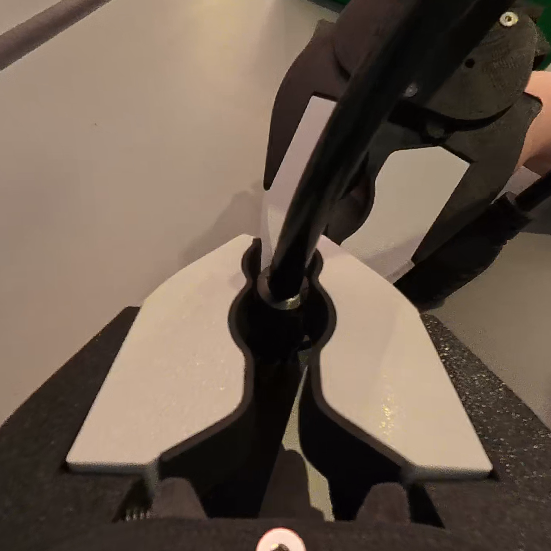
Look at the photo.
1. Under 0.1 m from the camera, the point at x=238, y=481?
no
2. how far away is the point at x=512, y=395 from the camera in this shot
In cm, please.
7.5 cm
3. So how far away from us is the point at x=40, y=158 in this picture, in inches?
8.5 in
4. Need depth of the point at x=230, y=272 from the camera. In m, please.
0.108 m
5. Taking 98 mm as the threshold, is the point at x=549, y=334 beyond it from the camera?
yes
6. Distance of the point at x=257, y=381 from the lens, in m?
0.172 m
